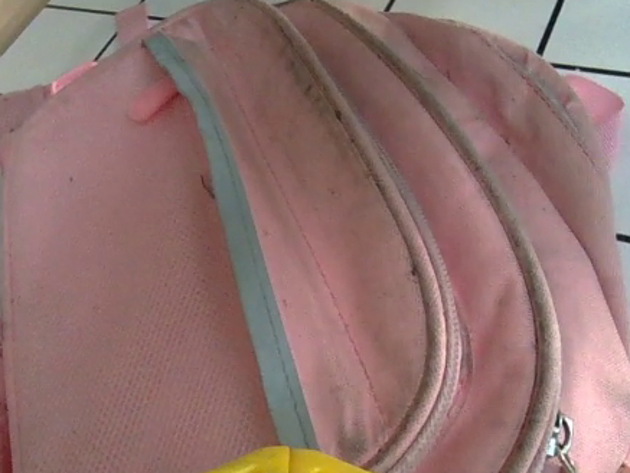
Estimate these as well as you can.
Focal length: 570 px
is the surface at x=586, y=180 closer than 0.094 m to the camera No.
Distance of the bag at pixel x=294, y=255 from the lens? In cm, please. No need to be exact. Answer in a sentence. The distance between the lens and the bag at pixel x=294, y=255 is 17 cm.
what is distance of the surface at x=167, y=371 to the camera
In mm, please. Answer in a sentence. In this image, the depth of the surface at x=167, y=371 is roughly 171 mm.
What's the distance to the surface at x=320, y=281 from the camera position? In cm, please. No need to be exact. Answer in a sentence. Relative to the camera, the surface at x=320, y=281 sits at a depth of 16 cm.
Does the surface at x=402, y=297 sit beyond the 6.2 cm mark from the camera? Yes.
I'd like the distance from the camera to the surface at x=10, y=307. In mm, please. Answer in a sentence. The surface at x=10, y=307 sits 210 mm from the camera.
